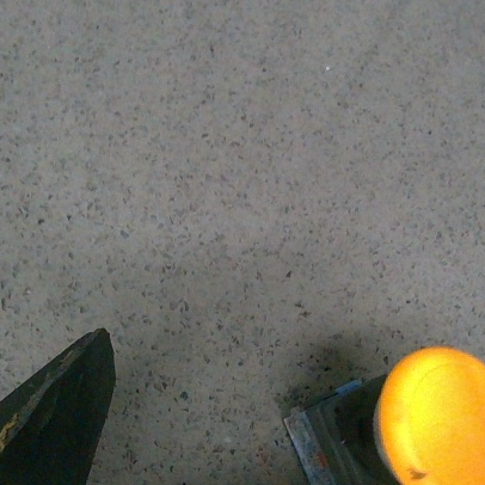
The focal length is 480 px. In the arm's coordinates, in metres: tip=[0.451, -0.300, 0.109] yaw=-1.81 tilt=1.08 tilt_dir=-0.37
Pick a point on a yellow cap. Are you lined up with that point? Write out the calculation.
Yellow cap: at (450, 437)
Spot straight below the gripper: (225, 415)
Offset right in the image ≈ 0.036 m
Offset up in the image ≈ -0.017 m
Image right, in the arm's axes = (cos(yaw), sin(yaw)) = (cos(-1.81), sin(-1.81)) = (-0.237, -0.972)
Image up, in the arm's axes = (-sin(yaw), cos(yaw)) = (0.972, -0.237)
Move = offset right * image right + offset up * image up = 0.036 * (-0.237, -0.972) + (-0.017) * (0.972, -0.237) = (-0.025, -0.031) m
New position = tip + move = (0.451, -0.300) + (-0.025, -0.031) = (0.426, -0.331) m
Distance to move = sqrt((-0.025)^2 + (-0.031)^2) = 0.040 m
Lined up (within 0.02 m)? 0.040 >= 0.02, so no
